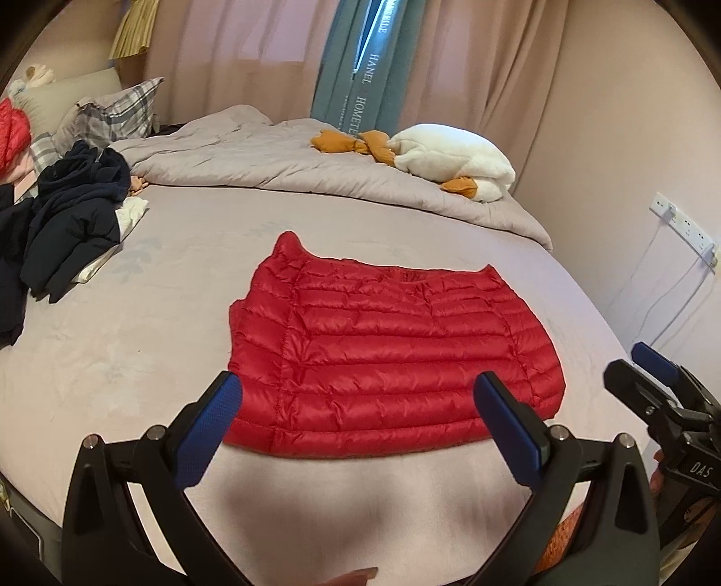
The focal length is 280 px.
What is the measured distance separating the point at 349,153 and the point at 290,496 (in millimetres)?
1021

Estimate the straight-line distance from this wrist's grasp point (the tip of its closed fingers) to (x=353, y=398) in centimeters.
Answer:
11.1

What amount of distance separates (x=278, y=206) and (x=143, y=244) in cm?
33.9

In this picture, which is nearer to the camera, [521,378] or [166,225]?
[521,378]

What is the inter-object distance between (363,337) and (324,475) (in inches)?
5.76

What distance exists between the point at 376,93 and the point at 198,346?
138.4cm

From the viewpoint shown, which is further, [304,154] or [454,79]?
[454,79]

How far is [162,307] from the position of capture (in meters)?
0.333

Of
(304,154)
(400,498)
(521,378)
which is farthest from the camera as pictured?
(304,154)

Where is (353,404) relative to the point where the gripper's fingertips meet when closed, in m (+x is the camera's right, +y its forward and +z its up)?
(-0.007, 0.094, -0.059)

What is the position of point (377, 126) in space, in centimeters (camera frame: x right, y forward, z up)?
(8.6, 126.5, 88.5)

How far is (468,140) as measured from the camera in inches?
31.23

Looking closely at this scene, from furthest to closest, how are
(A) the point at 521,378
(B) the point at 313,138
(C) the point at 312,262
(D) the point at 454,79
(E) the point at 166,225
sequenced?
(D) the point at 454,79 → (B) the point at 313,138 → (E) the point at 166,225 → (C) the point at 312,262 → (A) the point at 521,378

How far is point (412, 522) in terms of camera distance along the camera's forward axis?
20.1cm

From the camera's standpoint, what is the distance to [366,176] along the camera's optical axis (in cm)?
74.6

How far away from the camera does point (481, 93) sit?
43.24 inches

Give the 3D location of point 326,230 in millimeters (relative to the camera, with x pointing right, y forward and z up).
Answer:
(-74, 591, 142)

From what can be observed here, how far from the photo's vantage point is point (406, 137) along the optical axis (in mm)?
843

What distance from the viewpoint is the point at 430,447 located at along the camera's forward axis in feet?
0.797

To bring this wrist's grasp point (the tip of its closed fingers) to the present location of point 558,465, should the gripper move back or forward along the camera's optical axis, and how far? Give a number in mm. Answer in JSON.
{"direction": "back", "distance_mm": 80}

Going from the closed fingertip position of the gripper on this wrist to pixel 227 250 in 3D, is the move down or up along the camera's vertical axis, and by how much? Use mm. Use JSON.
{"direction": "up", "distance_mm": 118}

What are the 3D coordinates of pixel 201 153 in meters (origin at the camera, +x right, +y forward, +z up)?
(-0.501, 0.682, 0.445)

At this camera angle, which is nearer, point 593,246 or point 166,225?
point 166,225

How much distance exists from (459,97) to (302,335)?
4.969ft

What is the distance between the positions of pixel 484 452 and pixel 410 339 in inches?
6.92

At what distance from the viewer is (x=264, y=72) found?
98.7cm

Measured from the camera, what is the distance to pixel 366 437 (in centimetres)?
21.9
